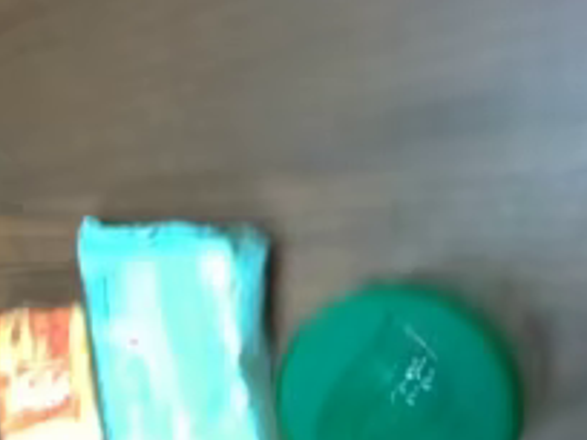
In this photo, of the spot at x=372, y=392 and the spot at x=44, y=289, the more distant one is the spot at x=44, y=289.
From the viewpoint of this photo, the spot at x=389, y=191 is 343 millimetres away.
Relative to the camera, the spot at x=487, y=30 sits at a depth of 333 millimetres.
